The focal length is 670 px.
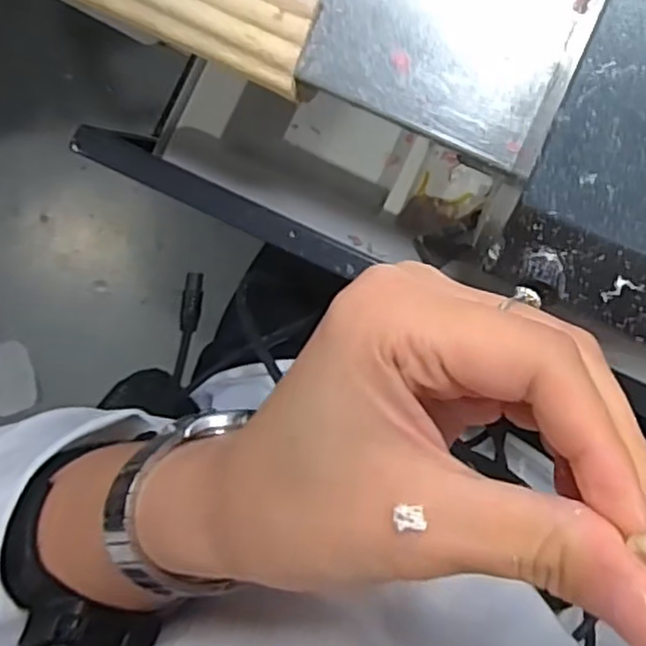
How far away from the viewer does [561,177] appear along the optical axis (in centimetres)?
17.4

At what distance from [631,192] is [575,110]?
28mm

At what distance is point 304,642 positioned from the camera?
0.886 feet

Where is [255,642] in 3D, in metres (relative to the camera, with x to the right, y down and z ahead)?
(-0.019, 0.106, 0.271)

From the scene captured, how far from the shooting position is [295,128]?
1.434ft

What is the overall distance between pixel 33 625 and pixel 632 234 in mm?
252

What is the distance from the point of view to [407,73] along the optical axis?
256 mm

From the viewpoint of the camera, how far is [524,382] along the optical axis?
0.476 ft

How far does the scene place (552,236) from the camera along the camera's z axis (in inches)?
7.20

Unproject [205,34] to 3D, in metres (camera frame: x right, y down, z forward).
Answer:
(-0.047, -0.119, 0.265)

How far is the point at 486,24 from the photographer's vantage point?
246mm

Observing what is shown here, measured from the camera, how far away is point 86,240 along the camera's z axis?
3.821 feet

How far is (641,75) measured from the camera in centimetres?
16.4

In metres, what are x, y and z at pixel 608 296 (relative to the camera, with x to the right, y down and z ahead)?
(0.087, -0.009, 0.192)
